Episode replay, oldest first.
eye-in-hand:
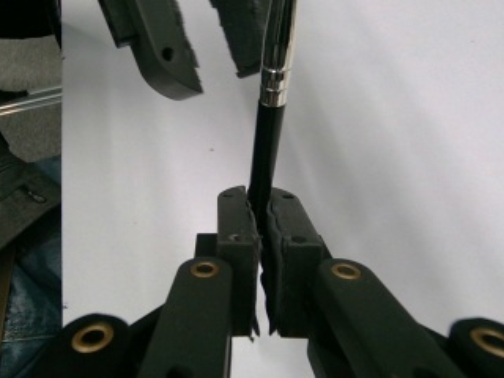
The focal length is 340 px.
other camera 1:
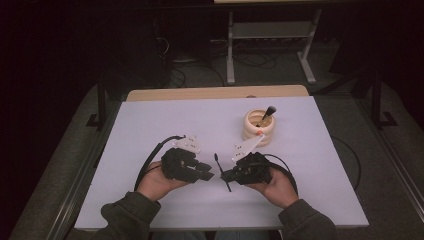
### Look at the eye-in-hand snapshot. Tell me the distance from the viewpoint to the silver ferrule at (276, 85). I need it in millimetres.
82 mm.

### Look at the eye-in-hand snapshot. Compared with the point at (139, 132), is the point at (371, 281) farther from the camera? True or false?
False.

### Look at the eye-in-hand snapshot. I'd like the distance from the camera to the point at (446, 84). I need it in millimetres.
245 mm.

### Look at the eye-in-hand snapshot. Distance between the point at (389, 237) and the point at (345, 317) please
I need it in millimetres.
143 mm.

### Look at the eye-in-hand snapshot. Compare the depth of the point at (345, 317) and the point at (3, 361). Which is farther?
The point at (3, 361).

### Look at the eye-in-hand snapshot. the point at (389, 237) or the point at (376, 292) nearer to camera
The point at (376, 292).

